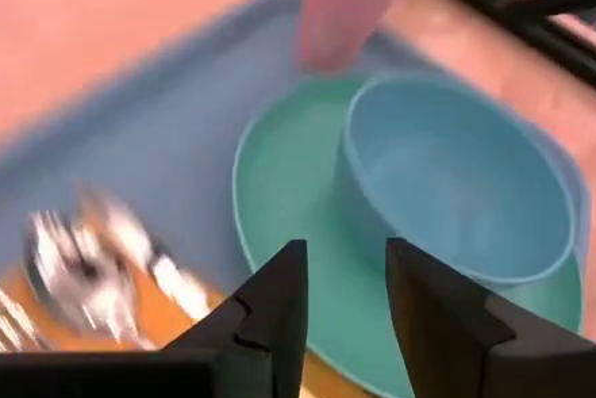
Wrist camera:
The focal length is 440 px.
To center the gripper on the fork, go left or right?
Left.
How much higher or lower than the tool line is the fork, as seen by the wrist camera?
Down 83 millimeters.
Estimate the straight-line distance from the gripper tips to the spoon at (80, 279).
172 millimeters.
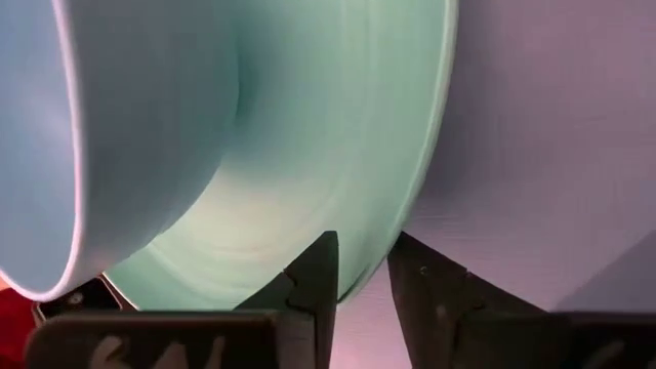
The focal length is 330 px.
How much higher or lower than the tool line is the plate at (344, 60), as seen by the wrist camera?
Up 56 millimeters.
